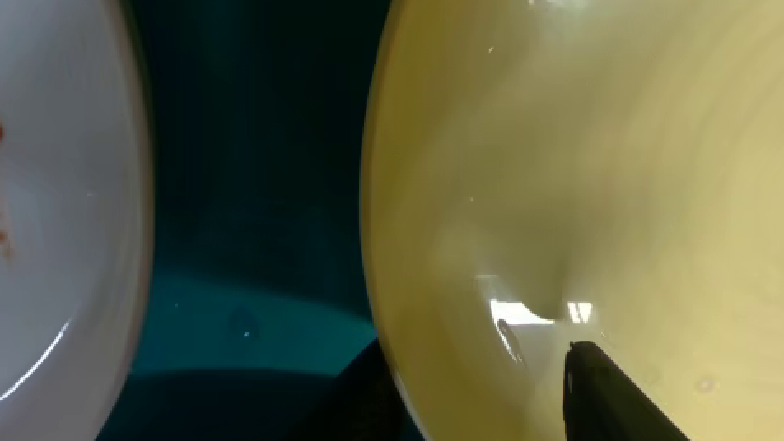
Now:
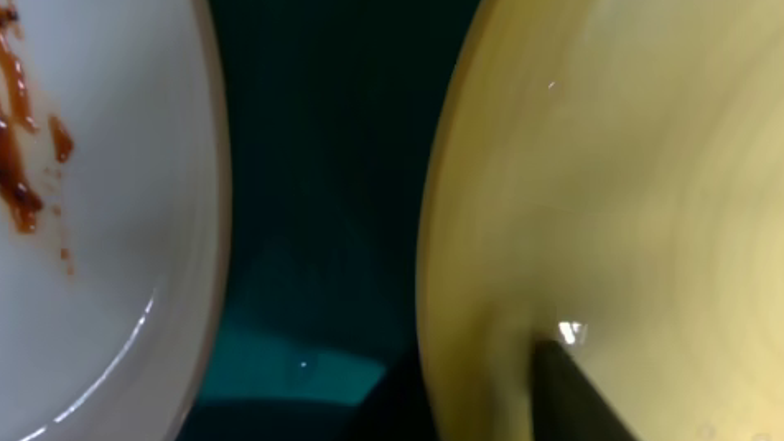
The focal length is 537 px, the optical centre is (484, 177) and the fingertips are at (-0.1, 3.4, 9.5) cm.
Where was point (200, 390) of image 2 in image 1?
[134, 363]
